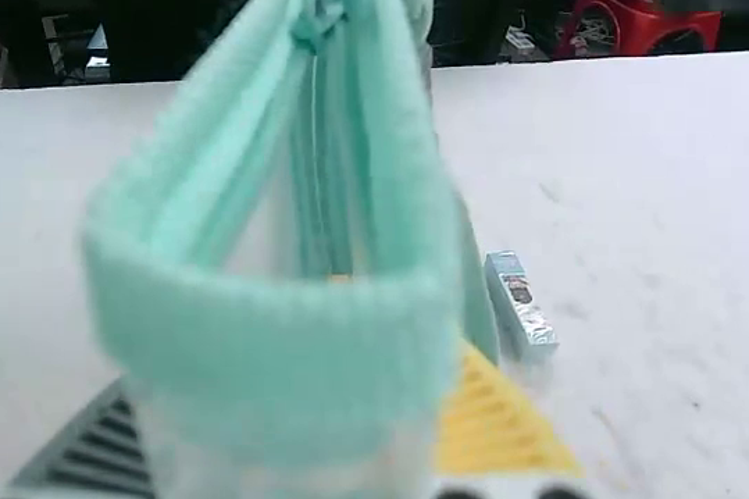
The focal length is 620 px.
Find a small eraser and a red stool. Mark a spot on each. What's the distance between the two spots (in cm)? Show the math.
Small eraser: at (528, 330), depth: about 30.3 cm
Red stool: at (637, 17), depth: about 142.0 cm
Gap across the image: about 77.0 cm
Depth gap = 142.0 - 30.3 = 111.7 cm
Total distance = sqrt(gap across the image^2 + depth gap^2) = sqrt(77.0^2 + 111.7^2) = 135.7 cm
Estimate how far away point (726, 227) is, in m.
0.385
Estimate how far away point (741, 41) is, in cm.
159.2
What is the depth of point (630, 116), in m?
0.485
